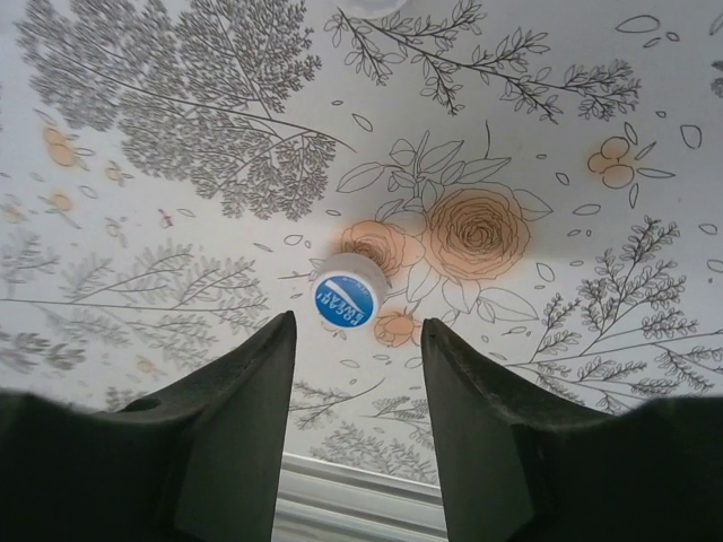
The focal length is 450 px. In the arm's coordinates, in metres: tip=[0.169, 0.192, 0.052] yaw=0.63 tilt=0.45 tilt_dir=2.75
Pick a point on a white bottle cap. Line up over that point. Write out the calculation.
White bottle cap: pixel (350, 288)
Going straight down, the gripper lands at: (379, 281)
Gap right in the picture ≈ -0.010 m
Gap up in the picture ≈ -0.002 m
Picture right, in the arm's axes = (cos(yaw), sin(yaw)) = (cos(0.63), sin(0.63)) = (0.808, 0.589)
Picture up, in the arm's axes = (-sin(yaw), cos(yaw)) = (-0.589, 0.808)
Move = gap right * picture right + gap up * picture up = -0.010 * (0.808, 0.589) + (-0.002) * (-0.589, 0.808) = (-0.007, -0.008) m
Goal = tip + move = (0.169, 0.192) + (-0.007, -0.008) = (0.162, 0.184) m
Distance to move = sqrt((-0.007)^2 + (-0.008)^2) = 0.011 m
Lined up to begin with (within 0.02 m)? 0.011 < 0.02, so yes
